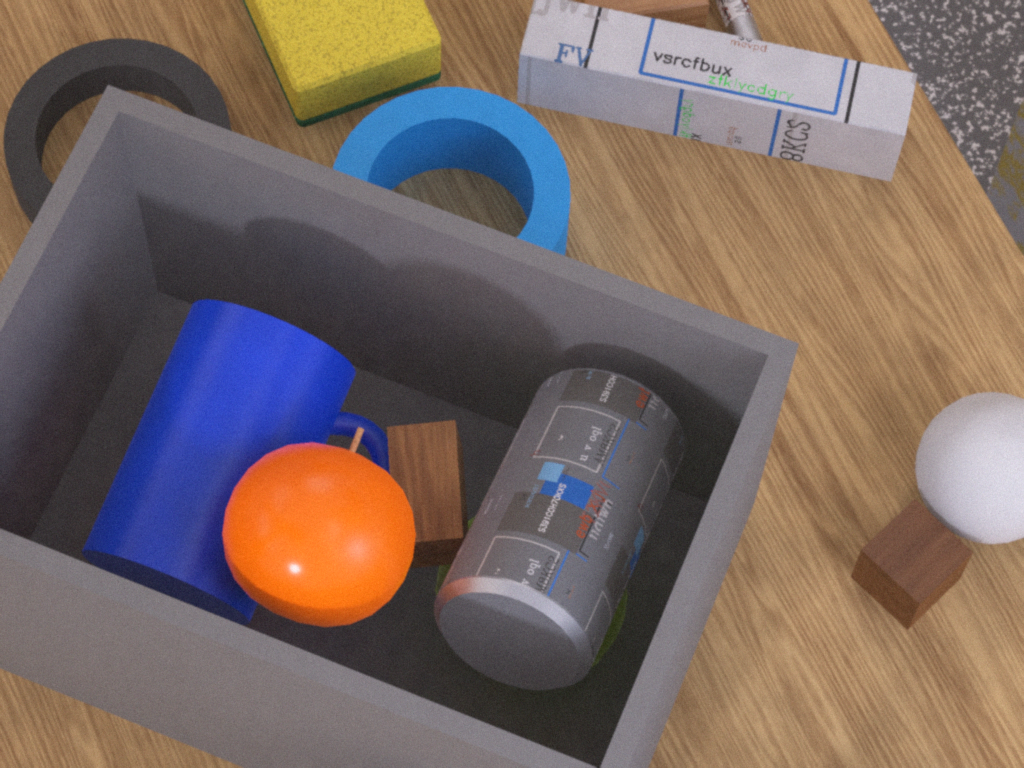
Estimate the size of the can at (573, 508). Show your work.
Actual span ≈ 13.3 cm
Edges: (491, 677), (635, 381)
Span in the image = √((635 − 491)² + (677 − 381)²) = 329 px
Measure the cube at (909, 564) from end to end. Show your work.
Actual span ≈ 4.5 cm
Edges: (876, 600), (945, 527)
Span in the image = √((945 − 876)² + (600 − 527)²) = 100 px
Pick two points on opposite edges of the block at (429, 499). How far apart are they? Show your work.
Actual span ≈ 5.8 cm
Edges: (422, 423), (436, 565)
Span in the image = √((436 − 422)² + (565 − 423)²) = 143 px
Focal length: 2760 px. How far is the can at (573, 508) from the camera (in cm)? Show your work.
Distance from the camera = focal length × actual span ÷ span in the image = 2760 × 13.3 ÷ 329 = 111.6 cm
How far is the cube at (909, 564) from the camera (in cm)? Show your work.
Distance from the camera = focal length × actual span ÷ span in the image = 2760 × 4.5 ÷ 100 = 124.2 cm
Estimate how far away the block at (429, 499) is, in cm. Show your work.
Distance from the camera = focal length × actual span ÷ span in the image = 2760 × 5.8 ÷ 143 = 111.9 cm
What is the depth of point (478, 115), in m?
1.263
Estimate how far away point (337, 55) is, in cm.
128.8
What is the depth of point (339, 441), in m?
1.245
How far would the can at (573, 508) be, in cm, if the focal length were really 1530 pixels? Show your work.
Distance from the camera = focal length × actual span ÷ span in the image = 1530 × 13.3 ÷ 329 = 61.9 cm
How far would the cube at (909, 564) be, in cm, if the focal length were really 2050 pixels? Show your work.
Distance from the camera = focal length × actual span ÷ span in the image = 2050 × 4.5 ÷ 100 = 92.2 cm
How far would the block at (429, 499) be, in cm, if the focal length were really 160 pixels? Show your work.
Distance from the camera = focal length × actual span ÷ span in the image = 160 × 5.8 ÷ 143 = 6.5 cm
